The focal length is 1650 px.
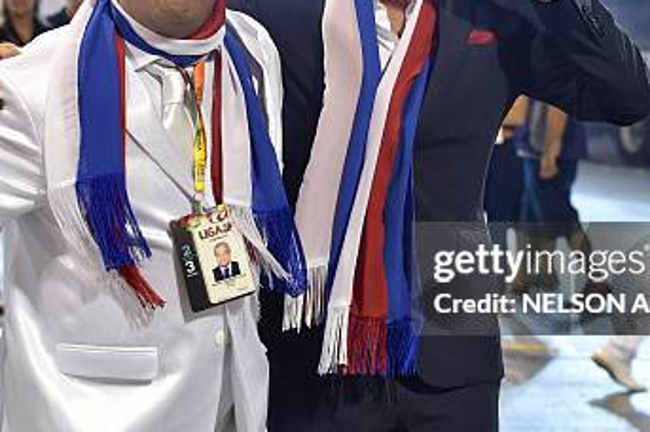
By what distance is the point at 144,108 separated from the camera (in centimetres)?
268

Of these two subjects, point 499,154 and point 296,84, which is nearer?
point 296,84

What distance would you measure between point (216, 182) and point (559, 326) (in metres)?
2.79

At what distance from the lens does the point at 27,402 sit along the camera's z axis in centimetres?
277

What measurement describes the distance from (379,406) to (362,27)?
68 centimetres

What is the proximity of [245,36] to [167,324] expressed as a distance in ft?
1.72

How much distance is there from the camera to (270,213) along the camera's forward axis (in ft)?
9.16

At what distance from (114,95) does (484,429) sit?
93 centimetres

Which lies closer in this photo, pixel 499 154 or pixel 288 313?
pixel 288 313

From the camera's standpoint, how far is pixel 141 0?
2690 mm

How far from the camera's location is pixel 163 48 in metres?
2.70

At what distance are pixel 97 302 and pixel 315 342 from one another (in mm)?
479

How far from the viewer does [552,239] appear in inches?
247

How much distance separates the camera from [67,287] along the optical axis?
271 cm

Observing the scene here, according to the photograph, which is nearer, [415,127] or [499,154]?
[415,127]

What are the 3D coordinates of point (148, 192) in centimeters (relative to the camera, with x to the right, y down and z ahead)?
(-29, -4, 269)

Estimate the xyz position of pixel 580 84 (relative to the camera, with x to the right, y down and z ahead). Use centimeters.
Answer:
(47, -24, 302)

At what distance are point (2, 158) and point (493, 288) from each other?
1.01 meters

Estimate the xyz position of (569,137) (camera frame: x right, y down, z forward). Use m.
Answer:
(1.19, -0.38, 8.04)

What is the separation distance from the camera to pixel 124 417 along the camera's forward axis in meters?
2.72

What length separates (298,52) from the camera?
2.99 m
